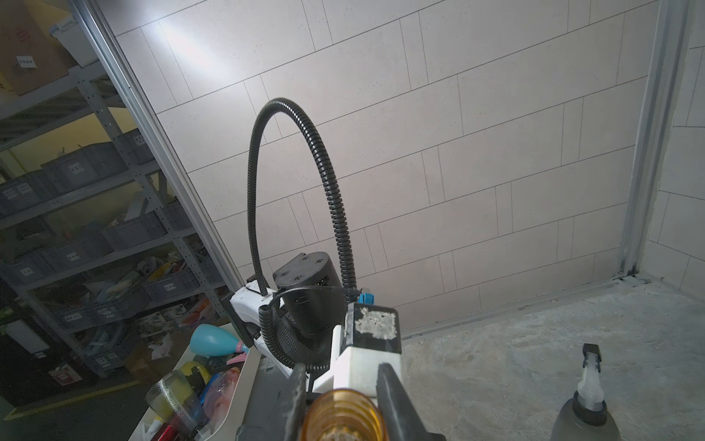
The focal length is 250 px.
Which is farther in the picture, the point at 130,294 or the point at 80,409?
the point at 80,409

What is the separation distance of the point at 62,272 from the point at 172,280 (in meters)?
0.883

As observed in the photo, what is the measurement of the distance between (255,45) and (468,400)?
0.792 meters

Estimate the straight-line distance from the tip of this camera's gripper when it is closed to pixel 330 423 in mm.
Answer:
26

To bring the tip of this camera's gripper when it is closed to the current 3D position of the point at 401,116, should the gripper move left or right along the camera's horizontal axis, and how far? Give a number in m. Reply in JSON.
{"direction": "right", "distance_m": 0.130}

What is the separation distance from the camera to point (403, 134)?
552 millimetres

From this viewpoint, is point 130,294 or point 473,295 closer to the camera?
point 473,295

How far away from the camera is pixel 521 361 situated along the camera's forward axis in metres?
0.531

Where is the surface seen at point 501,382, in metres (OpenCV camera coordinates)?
(0.331, 0.286, 0.511)

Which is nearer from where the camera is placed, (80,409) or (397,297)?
(397,297)

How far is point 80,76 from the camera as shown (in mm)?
1449

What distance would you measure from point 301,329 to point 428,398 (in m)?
0.451

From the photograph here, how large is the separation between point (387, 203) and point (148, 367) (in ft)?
7.791

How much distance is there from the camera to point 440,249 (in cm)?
65.9

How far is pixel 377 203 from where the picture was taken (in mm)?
612

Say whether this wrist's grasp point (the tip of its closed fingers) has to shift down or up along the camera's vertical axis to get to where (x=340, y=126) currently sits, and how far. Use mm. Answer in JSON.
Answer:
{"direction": "up", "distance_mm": 273}

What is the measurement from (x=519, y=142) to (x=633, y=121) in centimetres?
23.5

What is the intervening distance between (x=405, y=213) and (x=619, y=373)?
0.490 metres

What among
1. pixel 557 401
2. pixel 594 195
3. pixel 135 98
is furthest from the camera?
pixel 594 195

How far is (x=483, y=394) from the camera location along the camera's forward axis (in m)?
0.504

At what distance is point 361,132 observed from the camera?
55.0cm

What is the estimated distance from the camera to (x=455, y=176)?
587 millimetres

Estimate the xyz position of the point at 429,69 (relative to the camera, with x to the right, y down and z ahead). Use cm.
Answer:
(17.9, -31.4, 50.4)

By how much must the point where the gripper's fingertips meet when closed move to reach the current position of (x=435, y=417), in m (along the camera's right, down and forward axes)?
(0.189, 0.293, 0.401)

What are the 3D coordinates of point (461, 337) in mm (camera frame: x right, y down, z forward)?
(304, 244, 625)

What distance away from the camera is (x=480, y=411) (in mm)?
481

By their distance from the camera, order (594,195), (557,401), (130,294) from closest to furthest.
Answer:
(557,401)
(594,195)
(130,294)
